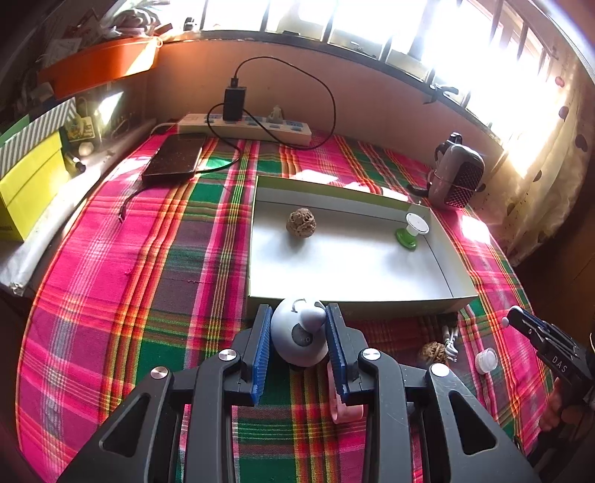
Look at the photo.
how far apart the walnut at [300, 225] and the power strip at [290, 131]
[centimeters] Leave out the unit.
25.8
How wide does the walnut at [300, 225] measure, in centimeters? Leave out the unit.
2.8
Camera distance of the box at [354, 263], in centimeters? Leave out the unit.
23.0
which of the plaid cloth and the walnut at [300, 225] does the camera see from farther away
walnut
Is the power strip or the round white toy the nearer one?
round white toy
